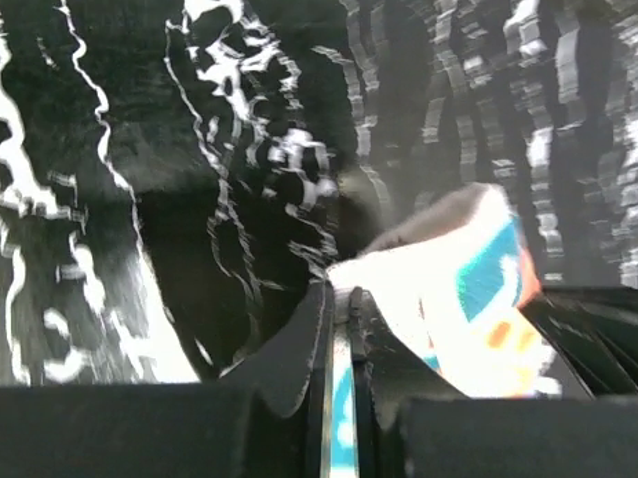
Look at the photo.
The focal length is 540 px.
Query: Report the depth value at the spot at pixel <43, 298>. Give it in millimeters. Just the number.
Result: 240
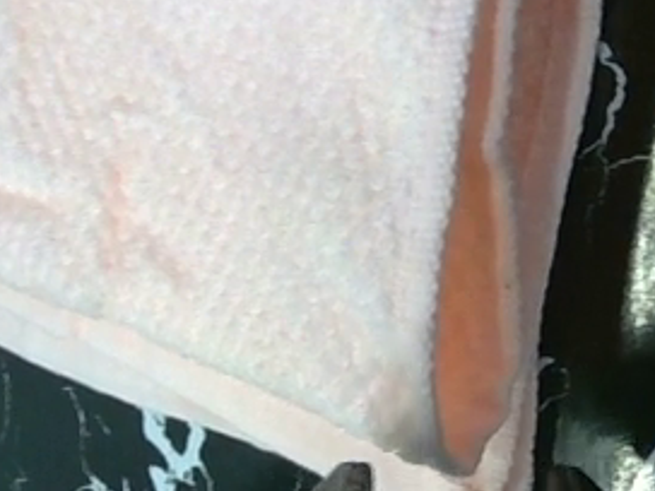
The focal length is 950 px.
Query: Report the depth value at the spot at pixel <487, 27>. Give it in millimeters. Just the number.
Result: 130
